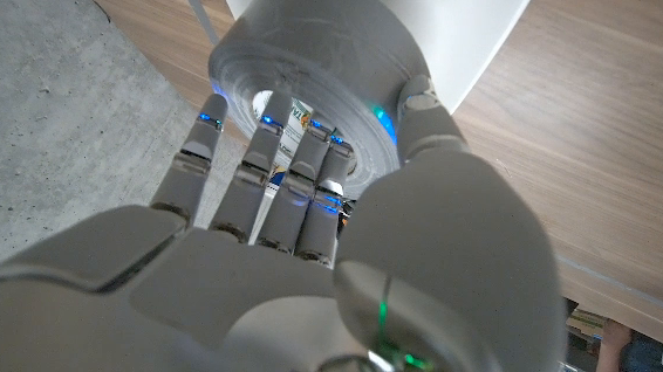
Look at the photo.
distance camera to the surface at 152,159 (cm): 59.0
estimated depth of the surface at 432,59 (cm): 19.0
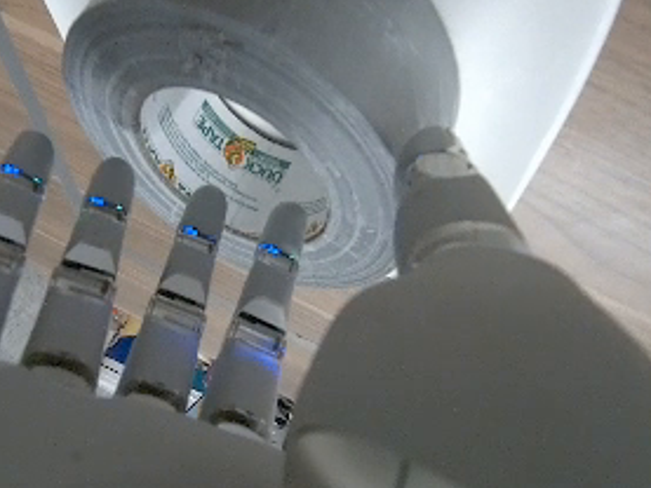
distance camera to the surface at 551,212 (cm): 23.6
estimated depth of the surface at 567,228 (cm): 24.0
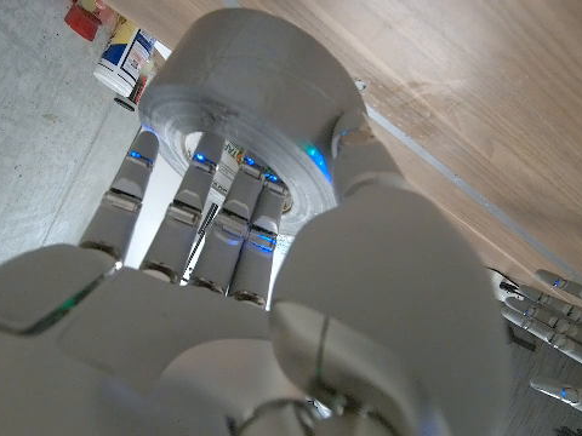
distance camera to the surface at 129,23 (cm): 71.0
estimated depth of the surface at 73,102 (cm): 95.4
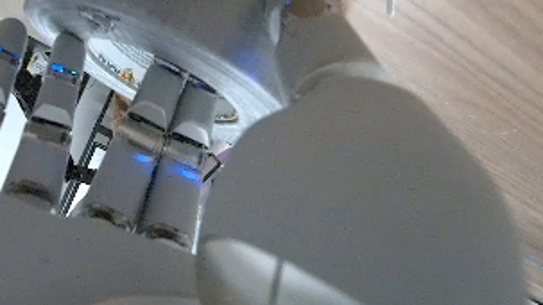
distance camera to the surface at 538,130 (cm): 21.4
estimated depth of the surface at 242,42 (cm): 11.7
